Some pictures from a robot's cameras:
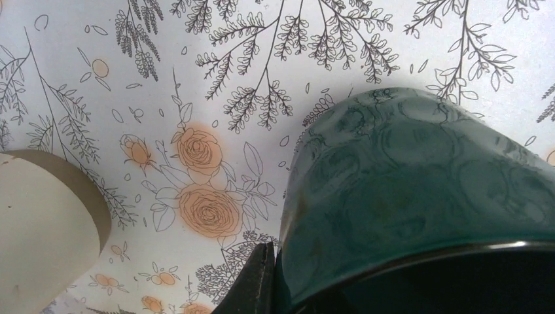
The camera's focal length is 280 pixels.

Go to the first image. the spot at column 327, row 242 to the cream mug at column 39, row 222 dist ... 15.6 centimetres.
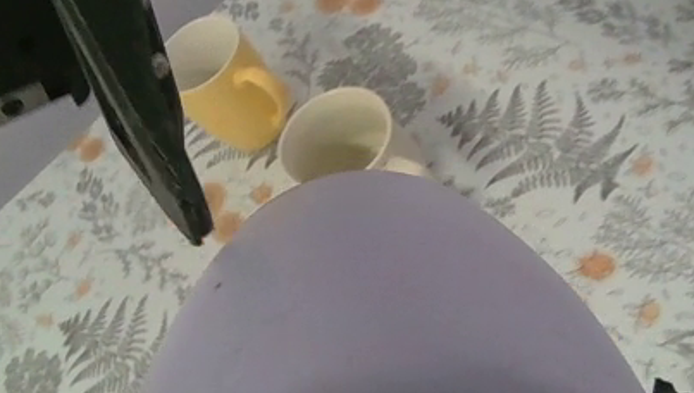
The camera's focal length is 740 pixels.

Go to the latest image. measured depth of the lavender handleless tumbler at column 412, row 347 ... 6.2 centimetres.
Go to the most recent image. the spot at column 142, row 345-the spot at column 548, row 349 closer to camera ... The spot at column 548, row 349.
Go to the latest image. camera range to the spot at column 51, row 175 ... 76.5 centimetres.
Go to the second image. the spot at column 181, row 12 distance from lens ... 84.1 centimetres.
